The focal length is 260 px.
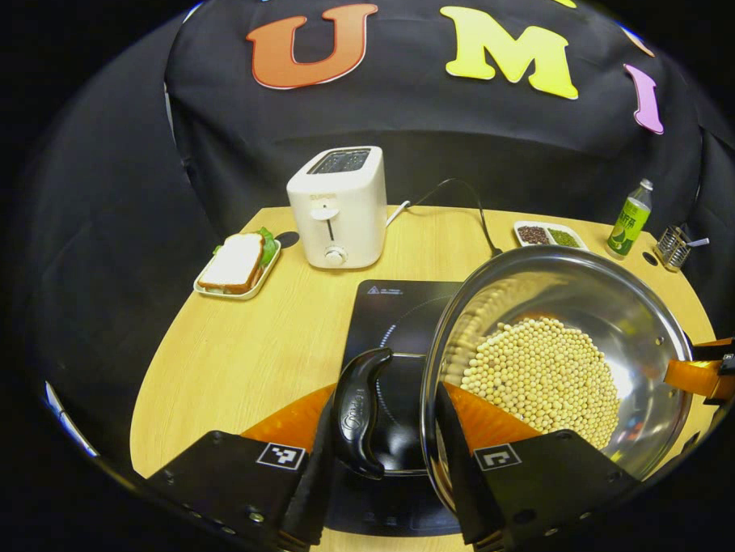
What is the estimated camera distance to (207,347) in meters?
0.304

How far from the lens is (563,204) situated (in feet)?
1.695

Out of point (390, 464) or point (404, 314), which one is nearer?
point (390, 464)

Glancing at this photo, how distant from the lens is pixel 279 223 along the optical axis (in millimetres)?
528

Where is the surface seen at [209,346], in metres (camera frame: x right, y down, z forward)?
(-0.229, 0.112, 0.306)

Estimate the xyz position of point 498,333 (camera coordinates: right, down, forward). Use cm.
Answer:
(10.8, 5.5, 19.1)

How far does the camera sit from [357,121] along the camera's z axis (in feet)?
1.508

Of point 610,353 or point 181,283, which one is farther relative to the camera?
point 181,283

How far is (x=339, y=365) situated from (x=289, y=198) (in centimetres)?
24.6

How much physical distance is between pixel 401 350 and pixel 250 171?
0.585 m

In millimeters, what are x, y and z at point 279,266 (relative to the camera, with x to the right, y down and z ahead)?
(-150, -18, 420)

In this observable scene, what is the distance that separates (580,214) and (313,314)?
2.395 ft

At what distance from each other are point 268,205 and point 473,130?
53.4 centimetres

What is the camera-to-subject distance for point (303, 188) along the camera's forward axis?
0.305m

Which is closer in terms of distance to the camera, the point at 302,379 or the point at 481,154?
the point at 302,379

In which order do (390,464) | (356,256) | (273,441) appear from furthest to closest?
1. (356,256)
2. (390,464)
3. (273,441)

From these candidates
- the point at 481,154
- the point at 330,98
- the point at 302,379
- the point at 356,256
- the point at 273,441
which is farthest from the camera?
the point at 481,154

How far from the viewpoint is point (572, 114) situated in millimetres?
334

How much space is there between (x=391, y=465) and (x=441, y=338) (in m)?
0.126

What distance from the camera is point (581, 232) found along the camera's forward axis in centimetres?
42.1

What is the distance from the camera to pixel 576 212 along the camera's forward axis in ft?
1.705

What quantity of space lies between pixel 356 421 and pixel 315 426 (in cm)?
1.9

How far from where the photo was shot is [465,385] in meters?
0.162
